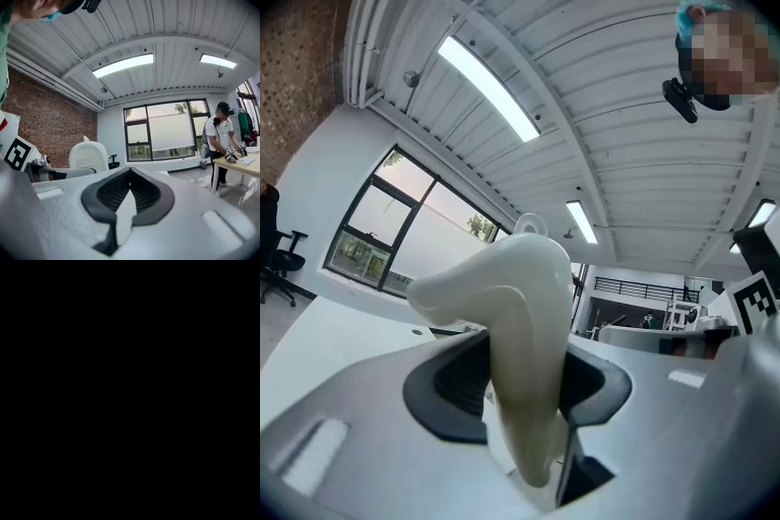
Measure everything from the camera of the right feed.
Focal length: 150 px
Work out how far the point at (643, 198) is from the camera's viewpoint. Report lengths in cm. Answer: around 175.1 centimeters
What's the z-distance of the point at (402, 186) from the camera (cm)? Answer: around 189.3 centimeters
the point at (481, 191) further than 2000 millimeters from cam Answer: yes
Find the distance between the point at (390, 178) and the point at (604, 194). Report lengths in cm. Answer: around 325.0 centimeters
